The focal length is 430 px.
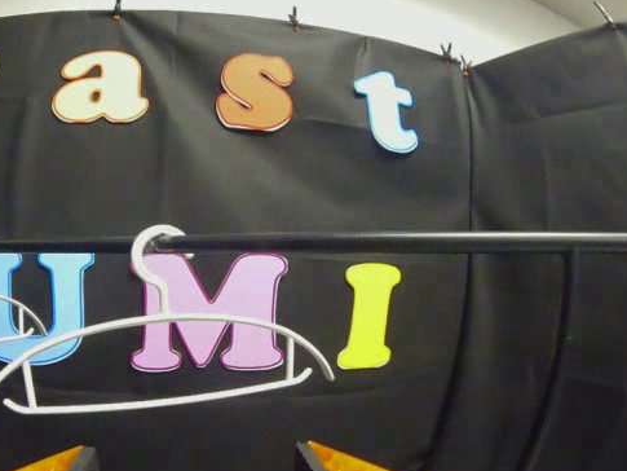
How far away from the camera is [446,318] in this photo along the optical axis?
1.15 metres

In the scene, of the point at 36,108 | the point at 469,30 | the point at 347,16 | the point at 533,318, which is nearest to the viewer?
the point at 36,108

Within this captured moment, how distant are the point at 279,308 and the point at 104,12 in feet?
3.28

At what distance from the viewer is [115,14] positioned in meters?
0.88

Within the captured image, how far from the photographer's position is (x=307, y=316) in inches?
38.27

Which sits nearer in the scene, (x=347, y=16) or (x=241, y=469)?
(x=241, y=469)

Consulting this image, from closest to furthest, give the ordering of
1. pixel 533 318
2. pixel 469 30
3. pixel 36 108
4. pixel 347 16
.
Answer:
pixel 36 108
pixel 533 318
pixel 347 16
pixel 469 30

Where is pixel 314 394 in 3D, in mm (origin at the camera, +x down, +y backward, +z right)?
(441, -968, 22)

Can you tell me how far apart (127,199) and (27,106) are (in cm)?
36.9

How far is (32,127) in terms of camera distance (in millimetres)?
766

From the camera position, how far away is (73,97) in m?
0.81

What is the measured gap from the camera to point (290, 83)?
106.1 centimetres

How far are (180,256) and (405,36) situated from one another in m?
1.21

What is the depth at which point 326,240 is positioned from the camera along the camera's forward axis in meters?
0.34

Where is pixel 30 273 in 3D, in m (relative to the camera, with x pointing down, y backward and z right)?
(0.089, -0.738, -0.604)

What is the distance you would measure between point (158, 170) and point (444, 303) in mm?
870

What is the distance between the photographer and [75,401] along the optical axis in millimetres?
744

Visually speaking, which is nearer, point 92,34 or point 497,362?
point 92,34

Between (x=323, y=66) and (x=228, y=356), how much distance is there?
3.039ft

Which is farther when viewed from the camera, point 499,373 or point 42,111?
point 499,373

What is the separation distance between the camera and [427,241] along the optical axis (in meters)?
0.32

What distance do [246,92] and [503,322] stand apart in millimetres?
998

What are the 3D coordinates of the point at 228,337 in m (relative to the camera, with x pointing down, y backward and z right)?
(0.259, -0.891, -0.185)
